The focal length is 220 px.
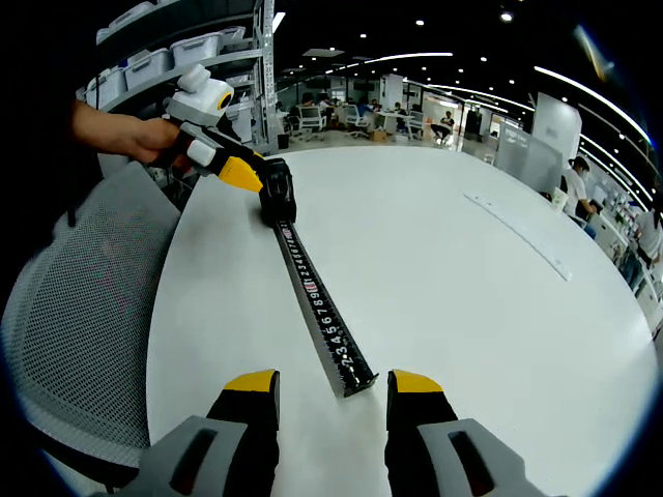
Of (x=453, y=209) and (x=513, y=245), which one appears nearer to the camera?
(x=513, y=245)

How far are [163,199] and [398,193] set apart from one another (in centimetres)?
45.4

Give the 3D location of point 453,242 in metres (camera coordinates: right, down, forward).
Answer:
(0.161, -0.029, 0.266)

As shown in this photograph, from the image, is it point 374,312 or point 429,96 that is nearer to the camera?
point 374,312

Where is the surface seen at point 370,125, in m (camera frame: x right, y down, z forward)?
(0.816, -3.136, 4.227)

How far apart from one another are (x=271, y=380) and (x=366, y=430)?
0.272 feet

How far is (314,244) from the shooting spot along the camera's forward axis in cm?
26.1

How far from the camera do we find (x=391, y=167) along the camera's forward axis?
0.484m

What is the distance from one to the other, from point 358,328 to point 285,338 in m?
0.063

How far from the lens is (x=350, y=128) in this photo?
14.334 feet

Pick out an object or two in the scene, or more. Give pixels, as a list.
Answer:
- grey mesh chair [74,310]

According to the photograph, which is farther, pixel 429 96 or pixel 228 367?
pixel 429 96

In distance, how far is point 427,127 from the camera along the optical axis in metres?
4.241

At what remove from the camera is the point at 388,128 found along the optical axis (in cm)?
418.1

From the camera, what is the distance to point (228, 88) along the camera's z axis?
0.173 meters

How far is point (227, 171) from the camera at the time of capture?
172 mm

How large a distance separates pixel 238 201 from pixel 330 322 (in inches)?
11.89

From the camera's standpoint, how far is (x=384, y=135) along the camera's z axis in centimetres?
403.9
